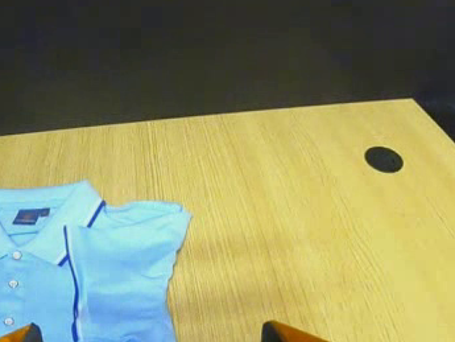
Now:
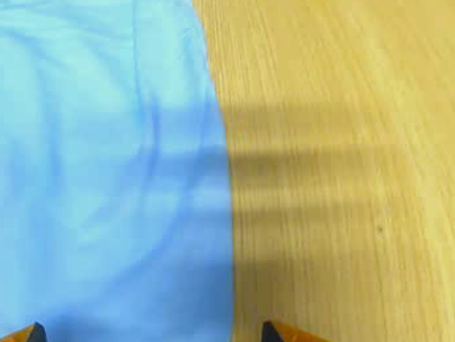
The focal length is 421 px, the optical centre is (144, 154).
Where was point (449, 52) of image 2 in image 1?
out of view
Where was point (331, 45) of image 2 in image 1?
out of view
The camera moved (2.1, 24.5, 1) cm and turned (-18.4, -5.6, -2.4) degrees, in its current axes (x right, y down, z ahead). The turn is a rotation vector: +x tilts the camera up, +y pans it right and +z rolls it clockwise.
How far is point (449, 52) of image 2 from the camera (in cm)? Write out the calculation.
Match in image 1: out of view, so can't triangulate
Depth ≈ 25.4 cm
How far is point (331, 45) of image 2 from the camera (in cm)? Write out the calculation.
Match in image 1: out of view, so can't triangulate
Depth ≈ 27.3 cm
